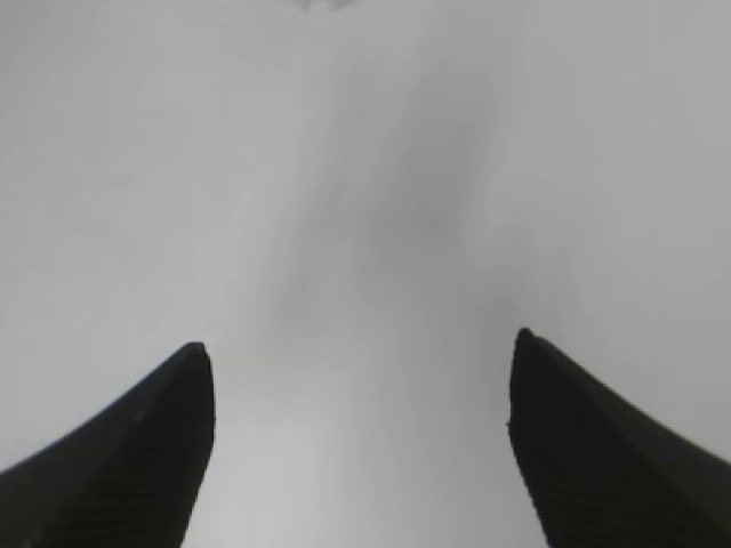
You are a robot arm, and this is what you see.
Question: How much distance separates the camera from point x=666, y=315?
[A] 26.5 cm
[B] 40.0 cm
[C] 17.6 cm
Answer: [A]

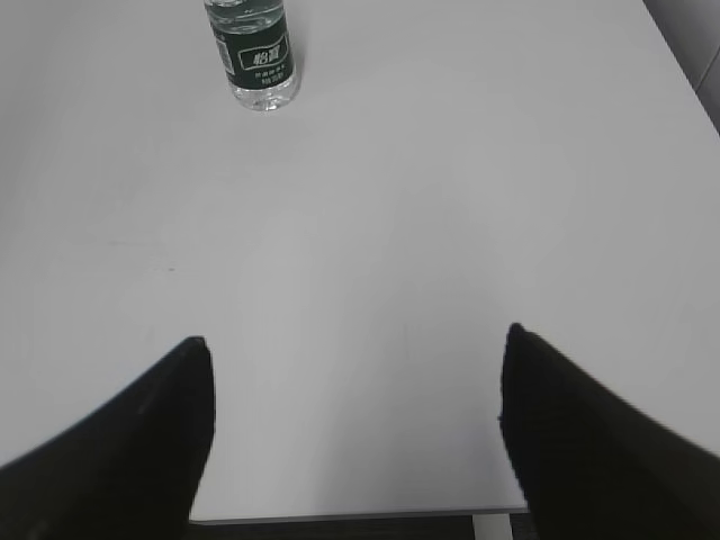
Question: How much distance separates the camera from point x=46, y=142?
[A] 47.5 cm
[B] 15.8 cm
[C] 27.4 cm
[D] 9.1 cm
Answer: [A]

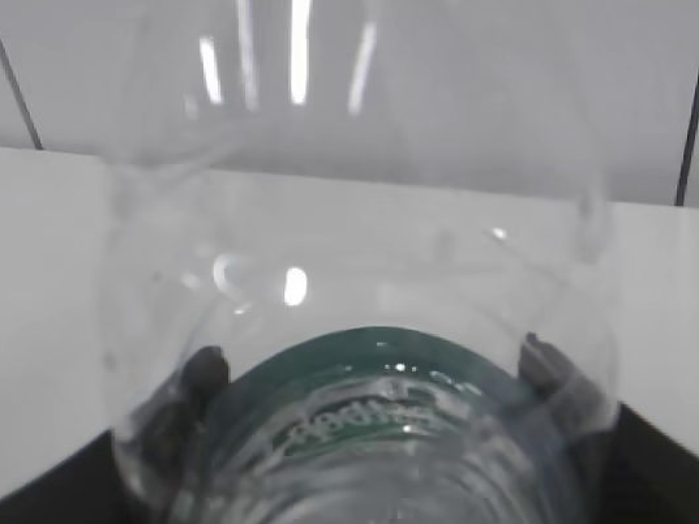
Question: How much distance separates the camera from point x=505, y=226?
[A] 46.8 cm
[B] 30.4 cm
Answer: [B]

